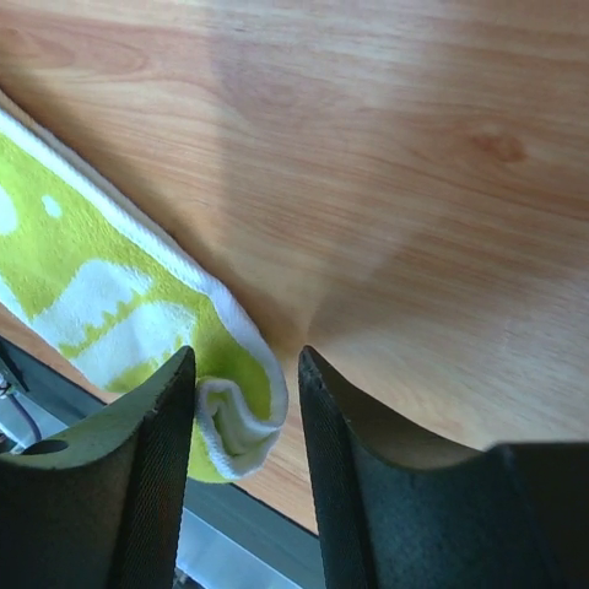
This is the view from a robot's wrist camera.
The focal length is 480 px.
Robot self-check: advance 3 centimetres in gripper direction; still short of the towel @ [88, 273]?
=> Yep.
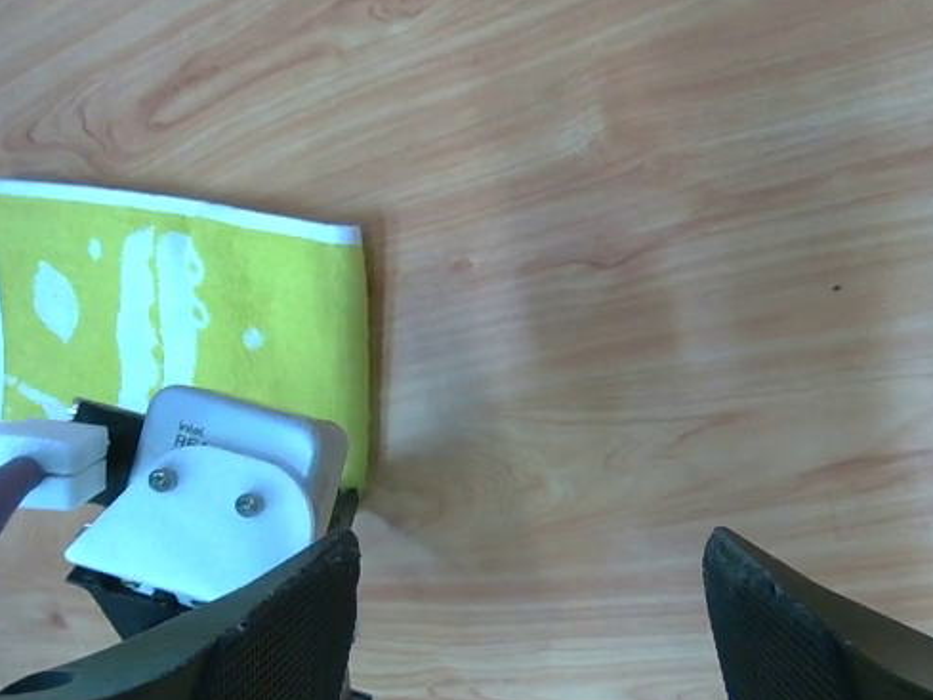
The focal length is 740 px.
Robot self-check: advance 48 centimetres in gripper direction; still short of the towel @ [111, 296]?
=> Nope.
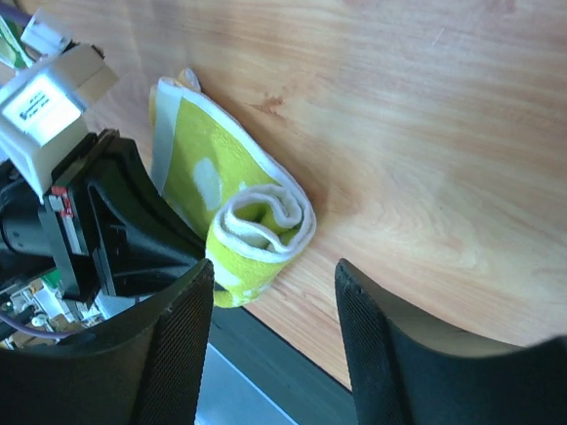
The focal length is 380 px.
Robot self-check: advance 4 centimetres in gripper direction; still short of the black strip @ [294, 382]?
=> Nope.
